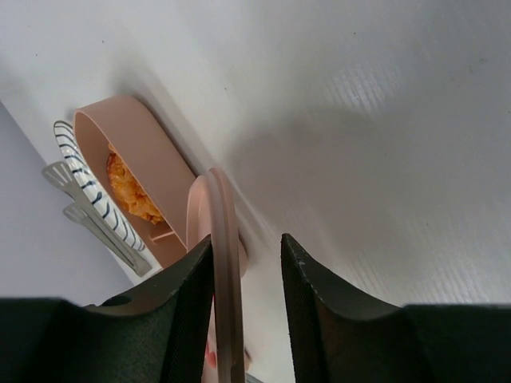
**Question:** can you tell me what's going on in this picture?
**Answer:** a black gripper is over a pale surface next to a pinkish container with something orange inside, with grey fork-like utensils and a striped item beside it.

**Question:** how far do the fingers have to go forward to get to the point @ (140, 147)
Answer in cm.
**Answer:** 9.1 cm

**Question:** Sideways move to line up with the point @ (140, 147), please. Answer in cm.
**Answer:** 7.9 cm to the left

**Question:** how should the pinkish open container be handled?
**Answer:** keep it upright, grip gently

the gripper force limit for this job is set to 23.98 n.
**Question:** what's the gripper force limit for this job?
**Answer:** the gripper force limit is 23.98 n.

